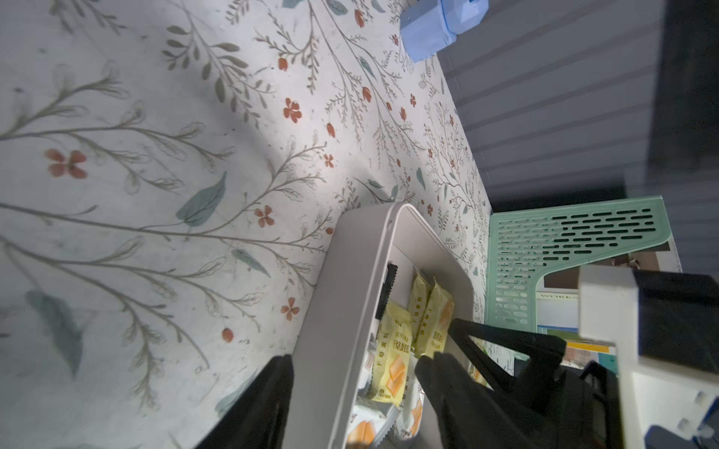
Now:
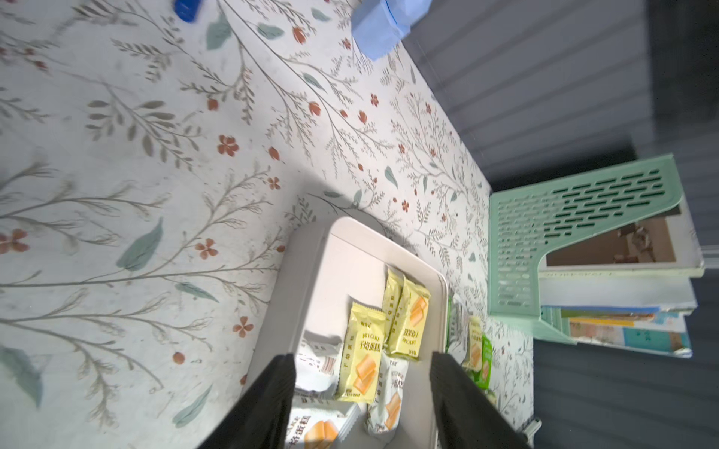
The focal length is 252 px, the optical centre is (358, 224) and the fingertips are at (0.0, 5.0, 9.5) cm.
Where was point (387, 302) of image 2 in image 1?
[413, 303]
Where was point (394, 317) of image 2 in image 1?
[422, 319]
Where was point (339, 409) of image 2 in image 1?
[380, 410]
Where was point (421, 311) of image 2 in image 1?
[447, 315]
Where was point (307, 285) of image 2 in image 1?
[374, 269]
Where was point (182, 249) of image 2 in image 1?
[242, 212]
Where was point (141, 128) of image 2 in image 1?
[216, 69]
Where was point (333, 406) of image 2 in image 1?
[374, 406]
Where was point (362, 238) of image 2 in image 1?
[409, 232]
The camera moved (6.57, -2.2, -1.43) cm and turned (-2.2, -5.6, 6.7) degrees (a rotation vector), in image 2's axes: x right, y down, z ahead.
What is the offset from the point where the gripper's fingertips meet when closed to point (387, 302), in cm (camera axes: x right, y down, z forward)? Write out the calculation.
In image 1: (413, 303)
Lens distortion: small
Without the rotation = (413, 303) rotated by (2.2, 5.6, -6.7) degrees = (447, 286)
Shift in x = 447 − 387 = 60 px
Pixels from centre = 447 − 358 = 89 px
Depth = (focal length × move right − pixels from centre × move ahead) / shift = (252 × 6.57 − 89 × (-1.43)) / 60 = (1655.64 − (-127.27)) / 60 = 1782.91 / 60 = 29.7 cm
Right of the camera ≈ 3.4 cm
Down from the camera ≈ 8.6 cm
Offset = (right, down, depth) − fingertips = (3.4, 8.6, 29.7) − (0.0, 5.0, 9.5) = (3.4, 3.6, 20.2) cm
Would closing now pinch that exact spot? no
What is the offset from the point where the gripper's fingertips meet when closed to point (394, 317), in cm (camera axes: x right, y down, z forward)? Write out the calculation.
In image 1: (422, 319)
Lens distortion: small
Without the rotation = (422, 319) rotated by (2.2, 5.6, -6.7) degrees = (458, 301)
Shift in x = 458 − 394 = 64 px
Pixels from centre = 458 − 358 = 100 px
Depth = (focal length × move right − pixels from centre × move ahead) / shift = (252 × 6.57 − 100 × (-1.43)) / 64 = (1655.64 − (-143)) / 64 = 1798.64 / 64 = 28.1 cm
Right of the camera ≈ 4.0 cm
Down from the camera ≈ 9.7 cm
Offset = (right, down, depth) − fingertips = (4.0, 9.7, 28.1) − (0.0, 5.0, 9.5) = (4.0, 4.7, 18.6) cm
Would closing now pinch that exact spot? no
